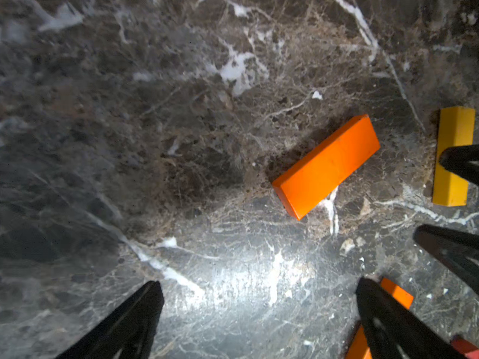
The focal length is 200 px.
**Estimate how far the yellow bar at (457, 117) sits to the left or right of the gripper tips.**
Something like 0.191 metres to the right.

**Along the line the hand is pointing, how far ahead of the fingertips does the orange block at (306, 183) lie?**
I'd say 0.060 metres.

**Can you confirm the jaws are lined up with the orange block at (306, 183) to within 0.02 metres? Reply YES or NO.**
NO

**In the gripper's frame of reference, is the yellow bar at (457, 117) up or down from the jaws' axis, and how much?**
Move 0.047 metres up.

